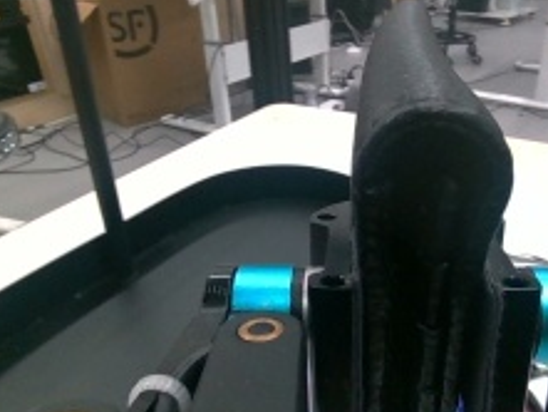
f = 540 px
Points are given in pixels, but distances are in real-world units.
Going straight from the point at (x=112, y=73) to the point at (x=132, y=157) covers 0.46 metres.
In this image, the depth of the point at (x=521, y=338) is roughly 0.07 metres.
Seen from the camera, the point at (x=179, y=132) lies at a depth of 2.41 metres.
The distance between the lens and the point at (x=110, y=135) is 2.44 metres.
